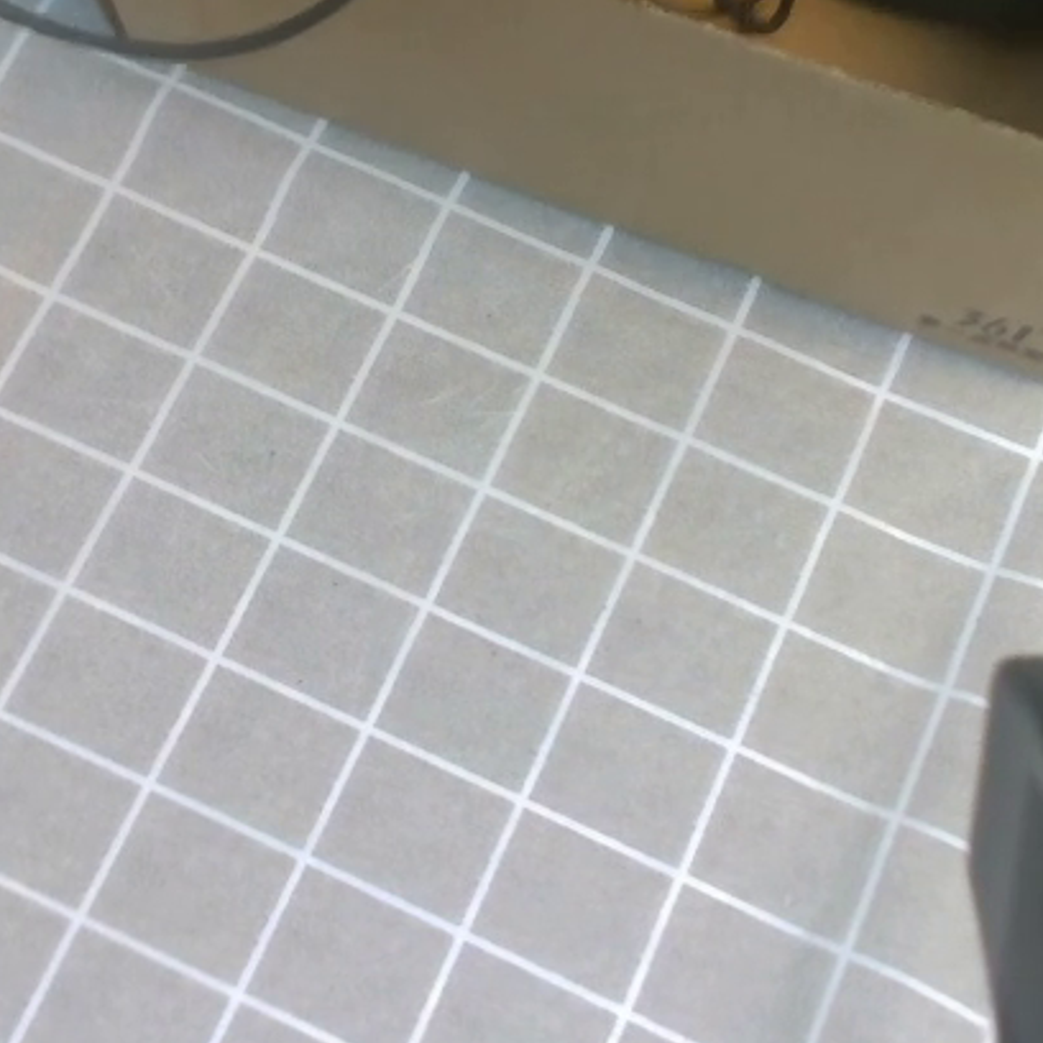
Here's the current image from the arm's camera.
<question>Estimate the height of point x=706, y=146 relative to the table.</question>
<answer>7.5 cm</answer>
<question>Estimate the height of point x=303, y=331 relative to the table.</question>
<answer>0.0 cm</answer>
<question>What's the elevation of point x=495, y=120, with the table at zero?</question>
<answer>4.5 cm</answer>
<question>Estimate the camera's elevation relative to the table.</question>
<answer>43.5 cm</answer>
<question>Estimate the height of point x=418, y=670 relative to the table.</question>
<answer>0.0 cm</answer>
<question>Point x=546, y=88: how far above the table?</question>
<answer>7.3 cm</answer>
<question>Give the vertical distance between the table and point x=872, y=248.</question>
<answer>5.2 cm</answer>
